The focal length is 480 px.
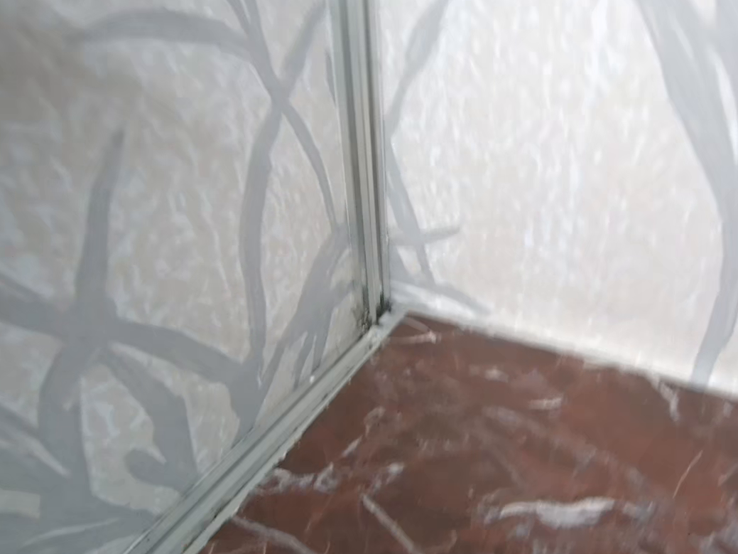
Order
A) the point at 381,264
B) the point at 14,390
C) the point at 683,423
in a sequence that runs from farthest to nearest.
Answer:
the point at 381,264
the point at 683,423
the point at 14,390

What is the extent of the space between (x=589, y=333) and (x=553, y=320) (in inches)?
1.66

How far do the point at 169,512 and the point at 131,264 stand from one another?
0.194 m

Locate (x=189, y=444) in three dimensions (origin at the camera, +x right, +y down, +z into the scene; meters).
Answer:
(-0.141, 0.131, 0.439)

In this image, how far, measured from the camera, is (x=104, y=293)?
365 millimetres

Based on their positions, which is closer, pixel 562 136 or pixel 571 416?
pixel 571 416

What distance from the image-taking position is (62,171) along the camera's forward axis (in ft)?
1.094

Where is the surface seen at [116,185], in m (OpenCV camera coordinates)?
(-0.150, -0.052, 0.358)

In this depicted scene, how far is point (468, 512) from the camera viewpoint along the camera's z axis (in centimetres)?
33.3

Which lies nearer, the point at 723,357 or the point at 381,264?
the point at 723,357

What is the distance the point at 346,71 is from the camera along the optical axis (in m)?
0.500

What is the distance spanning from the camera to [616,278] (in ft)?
1.494

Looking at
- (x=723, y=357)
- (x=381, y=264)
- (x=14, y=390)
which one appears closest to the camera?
(x=14, y=390)

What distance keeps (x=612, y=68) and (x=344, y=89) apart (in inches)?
10.06

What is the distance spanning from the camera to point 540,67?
42.4 centimetres

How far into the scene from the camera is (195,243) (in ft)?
1.356

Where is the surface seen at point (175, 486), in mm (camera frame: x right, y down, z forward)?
(-151, 162, 433)

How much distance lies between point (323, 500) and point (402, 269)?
0.296 meters

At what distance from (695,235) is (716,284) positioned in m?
0.053

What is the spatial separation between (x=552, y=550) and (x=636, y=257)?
28.0cm

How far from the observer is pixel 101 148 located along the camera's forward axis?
0.348 m

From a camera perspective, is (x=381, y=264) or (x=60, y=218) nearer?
(x=60, y=218)

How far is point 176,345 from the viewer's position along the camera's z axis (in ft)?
1.361
